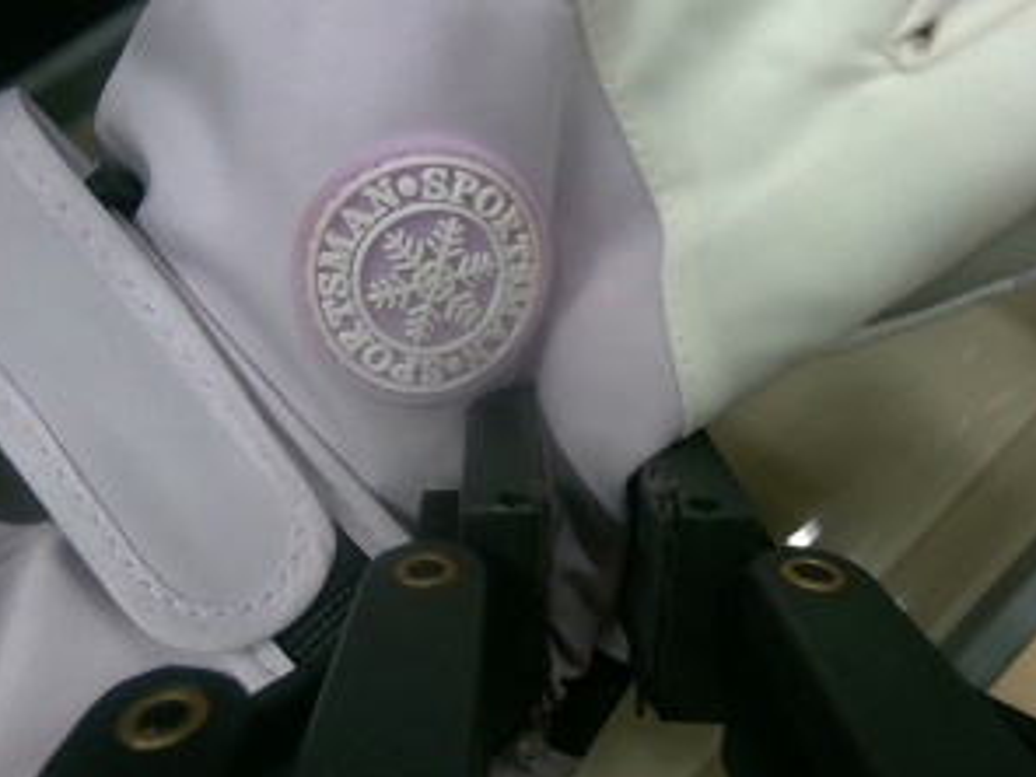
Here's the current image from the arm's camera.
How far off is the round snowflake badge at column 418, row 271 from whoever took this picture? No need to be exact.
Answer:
From the viewpoint of this photo, the round snowflake badge at column 418, row 271 is 3 in away.
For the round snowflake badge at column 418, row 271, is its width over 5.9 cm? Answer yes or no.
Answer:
no
